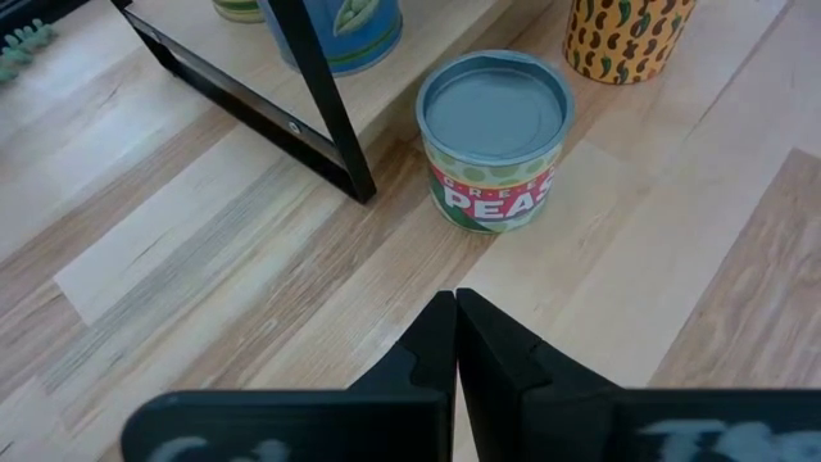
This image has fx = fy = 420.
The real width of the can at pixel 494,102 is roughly 2.3 inches.
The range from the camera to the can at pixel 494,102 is 7.1 inches.
